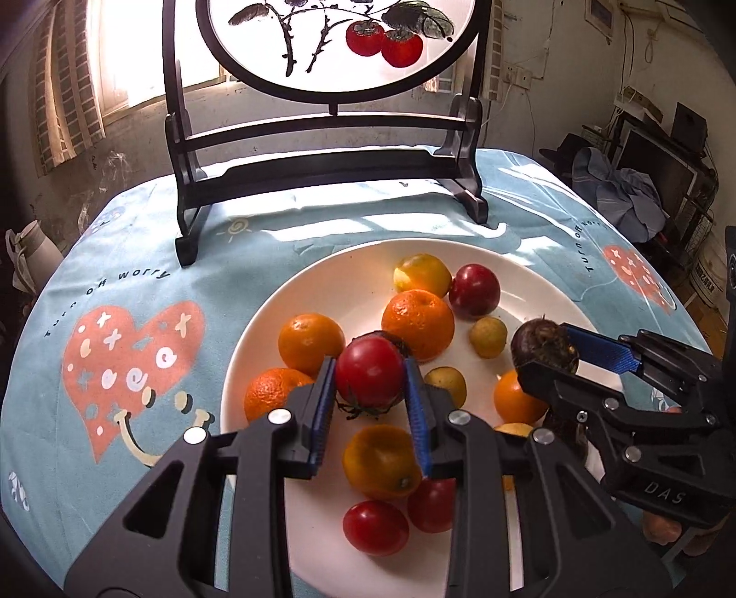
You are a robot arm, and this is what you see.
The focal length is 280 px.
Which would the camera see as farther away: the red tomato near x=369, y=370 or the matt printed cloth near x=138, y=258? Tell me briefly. That's the matt printed cloth.
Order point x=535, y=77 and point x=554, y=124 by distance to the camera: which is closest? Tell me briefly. Closer: point x=535, y=77
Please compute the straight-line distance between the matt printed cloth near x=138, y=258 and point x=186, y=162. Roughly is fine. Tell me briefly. My estimate is 119 mm.
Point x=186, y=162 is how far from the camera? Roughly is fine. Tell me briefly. Maybe 235 mm.
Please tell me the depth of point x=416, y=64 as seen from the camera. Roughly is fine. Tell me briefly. Around 220 mm.
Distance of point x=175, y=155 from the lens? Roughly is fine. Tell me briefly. About 212 mm.
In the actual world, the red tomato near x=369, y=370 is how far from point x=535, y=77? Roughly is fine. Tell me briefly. Straight line: 1319 mm.
